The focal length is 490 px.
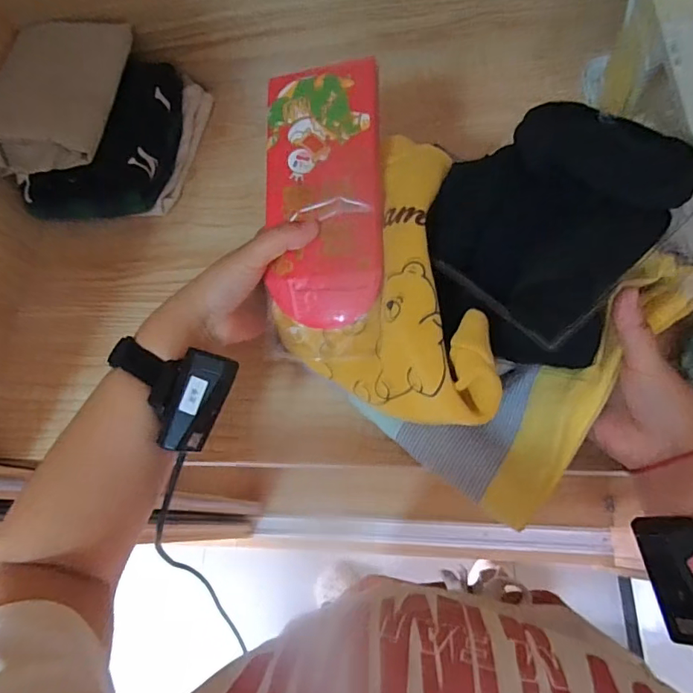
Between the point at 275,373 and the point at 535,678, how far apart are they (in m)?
0.304

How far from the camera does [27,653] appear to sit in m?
0.228

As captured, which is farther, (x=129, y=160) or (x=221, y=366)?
(x=129, y=160)

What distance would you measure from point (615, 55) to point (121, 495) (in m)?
0.523

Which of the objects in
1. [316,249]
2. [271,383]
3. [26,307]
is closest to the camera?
[316,249]

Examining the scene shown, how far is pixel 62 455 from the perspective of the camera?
0.318 metres

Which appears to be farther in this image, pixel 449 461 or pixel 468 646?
pixel 449 461

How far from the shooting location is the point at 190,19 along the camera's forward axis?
1.667 feet

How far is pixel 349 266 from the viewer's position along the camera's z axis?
1.178 ft

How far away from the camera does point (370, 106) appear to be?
36.4 centimetres

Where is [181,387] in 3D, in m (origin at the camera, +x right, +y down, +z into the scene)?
(-0.111, 0.027, 0.325)

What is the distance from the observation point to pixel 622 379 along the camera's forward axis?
345 millimetres

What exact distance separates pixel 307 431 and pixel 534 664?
0.255 meters

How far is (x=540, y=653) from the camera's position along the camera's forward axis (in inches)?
9.63

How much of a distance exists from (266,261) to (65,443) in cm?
18.5

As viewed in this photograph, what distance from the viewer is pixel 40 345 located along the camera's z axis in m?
0.507

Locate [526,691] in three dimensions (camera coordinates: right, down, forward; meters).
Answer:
(0.079, 0.153, 0.226)

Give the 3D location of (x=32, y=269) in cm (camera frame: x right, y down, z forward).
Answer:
(-34.3, -8.4, 52.2)

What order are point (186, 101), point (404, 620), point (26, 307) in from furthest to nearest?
point (186, 101) > point (26, 307) > point (404, 620)

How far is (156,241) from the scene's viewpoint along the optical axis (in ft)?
1.739

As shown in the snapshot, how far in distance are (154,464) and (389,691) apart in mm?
200

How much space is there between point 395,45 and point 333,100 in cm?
20.9
